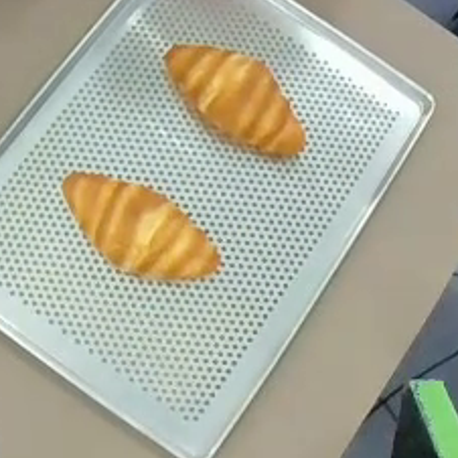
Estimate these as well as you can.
The perforated metal tray at pixel (x=177, y=357) less wide than 20 inches?
Yes
Confirm or deny: the golden croissant at pixel (x=136, y=225) is wider than 5 inches.
No
Need depth of the golden croissant at pixel (x=136, y=225) from the camera.
23.1 inches
How long is the golden croissant at pixel (x=136, y=225) in actual size?
5.2 inches
